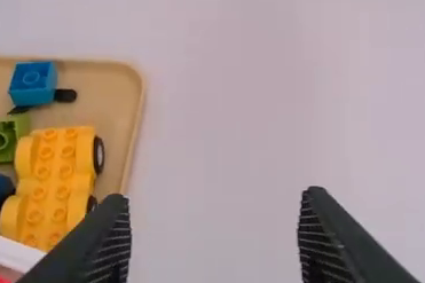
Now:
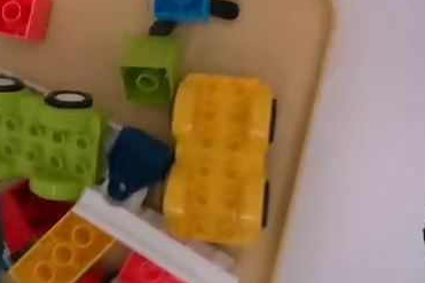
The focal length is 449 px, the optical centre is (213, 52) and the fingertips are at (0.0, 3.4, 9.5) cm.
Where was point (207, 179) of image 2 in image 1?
[42, 202]
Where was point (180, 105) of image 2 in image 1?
[21, 148]
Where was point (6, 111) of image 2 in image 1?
out of view
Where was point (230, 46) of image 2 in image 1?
[70, 118]
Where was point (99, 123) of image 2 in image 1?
out of view
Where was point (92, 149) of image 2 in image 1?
out of view
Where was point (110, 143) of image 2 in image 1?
out of view
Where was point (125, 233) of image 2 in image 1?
out of view
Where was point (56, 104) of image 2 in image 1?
out of view
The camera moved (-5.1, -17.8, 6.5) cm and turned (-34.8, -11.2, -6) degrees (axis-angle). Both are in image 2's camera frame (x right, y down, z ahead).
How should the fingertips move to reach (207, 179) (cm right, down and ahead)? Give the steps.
Same point in image 1: (42, 202)
Lens distortion: small
Corrected for the turn = (42, 202) rotated by (34.8, 11.2, 6) degrees = (140, -94)
Parallax in y = -94 - 179 = -273 px
Pixels from centre = -94 - 52 = -146 px
Depth = (focal length * move down - pixels from centre * move ahead) / parallax = (449 * (-17.8) - (-146) * 6.5) / (-273) = (-7992.2 - (-949)) / (-273) = -7043.2 / (-273) = 25.8 cm
Right of the camera = (x - centre x) * depth / focal length = (207 - 213) * 25.8 / 449 = -0.3 cm
Down from the camera = (y - centre y) * depth / focal length = (179 - 52) * 25.8 / 449 = 7.3 cm
Offset = (right, down, depth) - fingertips = (-0.3, 7.3, 25.8) - (0.0, 3.4, 9.5) = (-0.3, 3.9, 16.3) cm
Between the fingers? no
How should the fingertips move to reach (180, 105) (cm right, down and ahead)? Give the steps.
Same point in image 1: (21, 148)
Lens distortion: small
Corrected for the turn = (21, 148) rotated by (34.8, 11.2, 6) degrees = (116, -151)
Parallax in y = -151 - 105 = -256 px
Pixels from centre = -151 - 52 = -203 px
Depth = (focal length * move down - pixels from centre * move ahead) / parallax = (449 * (-17.8) - (-203) * 6.5) / (-256) = (-7992.2 - (-1319.5)) / (-256) = -6672.7 / (-256) = 26.1 cm
Right of the camera = (x - centre x) * depth / focal length = (180 - 213) * 26.1 / 449 = -1.9 cm
Down from the camera = (y - centre y) * depth / focal length = (105 - 52) * 26.1 / 449 = 3.1 cm
Offset = (right, down, depth) - fingertips = (-1.9, 3.1, 26.1) - (0.0, 3.4, 9.5) = (-1.9, -0.3, 16.6) cm
Between the fingers? no
